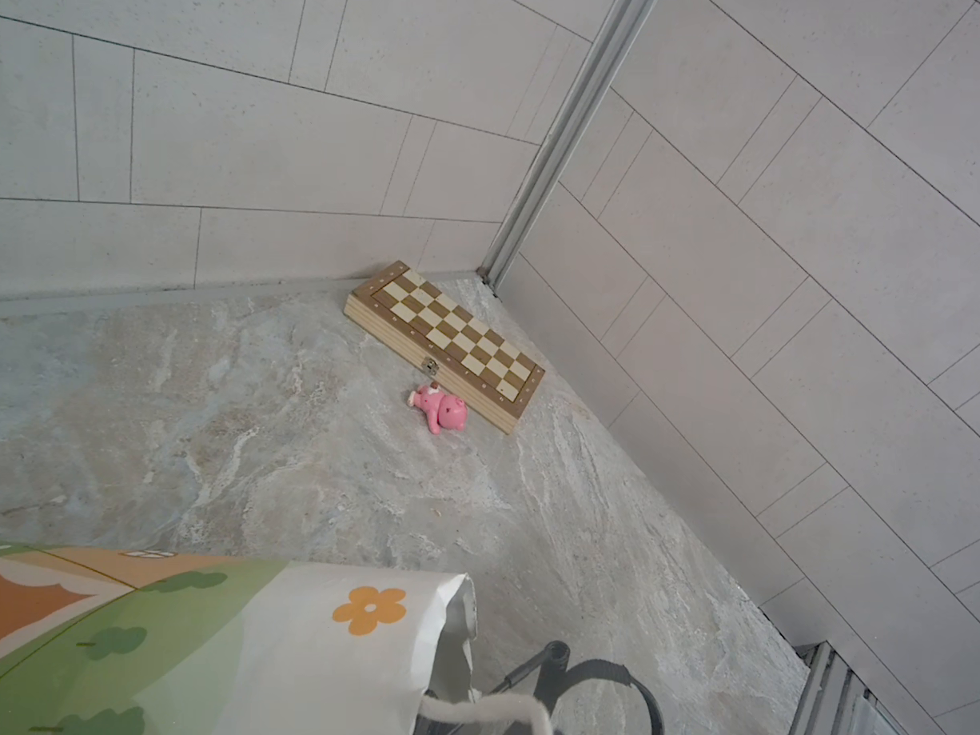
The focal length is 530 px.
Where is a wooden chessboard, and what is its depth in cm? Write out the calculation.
Pixel: (399, 303)
Endpoints: (366, 282), (527, 403)
Size in pixels = sqrt((527 - 366)**2 + (403 - 282)**2) = 201 px
Real size ~ 24.1 cm
Distance from the camera = focal length * real size / size in pixels = 530 * 24.1 / 201 = 63.5 cm
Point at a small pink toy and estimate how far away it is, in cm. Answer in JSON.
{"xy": [441, 406], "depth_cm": 60.2}
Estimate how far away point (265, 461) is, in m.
0.472
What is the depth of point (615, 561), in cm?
62.4
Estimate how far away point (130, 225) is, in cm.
48.8
